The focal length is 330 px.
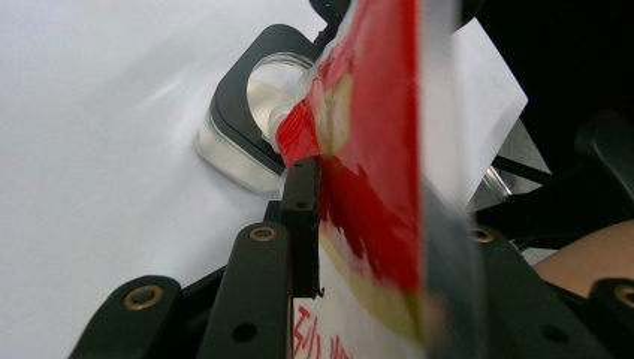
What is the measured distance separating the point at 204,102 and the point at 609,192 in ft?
1.290

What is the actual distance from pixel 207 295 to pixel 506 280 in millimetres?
62

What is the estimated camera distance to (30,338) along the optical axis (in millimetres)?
173

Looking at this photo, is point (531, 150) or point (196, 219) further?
point (531, 150)

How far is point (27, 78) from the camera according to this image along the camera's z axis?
189mm

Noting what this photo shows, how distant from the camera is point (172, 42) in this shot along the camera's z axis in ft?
0.759

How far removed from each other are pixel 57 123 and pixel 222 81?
0.375 feet

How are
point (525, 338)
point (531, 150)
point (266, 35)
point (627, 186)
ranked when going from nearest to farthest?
1. point (525, 338)
2. point (266, 35)
3. point (627, 186)
4. point (531, 150)

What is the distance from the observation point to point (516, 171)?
1.168 metres

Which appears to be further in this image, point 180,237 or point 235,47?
point 235,47

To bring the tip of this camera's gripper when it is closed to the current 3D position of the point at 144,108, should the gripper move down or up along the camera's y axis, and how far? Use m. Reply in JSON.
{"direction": "up", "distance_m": 0.050}

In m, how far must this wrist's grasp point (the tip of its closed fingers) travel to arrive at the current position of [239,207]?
0.143

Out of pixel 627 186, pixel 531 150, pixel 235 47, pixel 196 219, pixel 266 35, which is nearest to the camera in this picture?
pixel 266 35

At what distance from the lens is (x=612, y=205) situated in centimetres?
32.9

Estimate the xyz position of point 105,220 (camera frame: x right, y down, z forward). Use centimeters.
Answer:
(-13.0, 2.5, 19.7)

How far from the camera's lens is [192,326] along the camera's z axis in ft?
0.216

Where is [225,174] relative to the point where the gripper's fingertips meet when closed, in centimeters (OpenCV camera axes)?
(-7.7, -0.6, 12.4)

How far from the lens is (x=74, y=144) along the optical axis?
0.641 ft

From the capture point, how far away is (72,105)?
0.197 metres

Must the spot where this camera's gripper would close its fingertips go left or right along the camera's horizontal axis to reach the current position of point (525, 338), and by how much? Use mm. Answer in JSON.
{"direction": "right", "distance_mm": 23}

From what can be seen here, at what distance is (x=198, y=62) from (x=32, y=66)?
0.314 feet

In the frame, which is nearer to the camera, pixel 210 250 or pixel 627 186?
pixel 210 250

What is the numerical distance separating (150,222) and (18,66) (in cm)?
11.6

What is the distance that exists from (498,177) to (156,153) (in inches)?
56.68

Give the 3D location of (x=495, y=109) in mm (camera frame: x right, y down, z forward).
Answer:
(216, -84, 390)

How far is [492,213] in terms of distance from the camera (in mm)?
478

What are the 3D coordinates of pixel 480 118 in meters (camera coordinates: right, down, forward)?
(0.190, -0.071, 0.376)
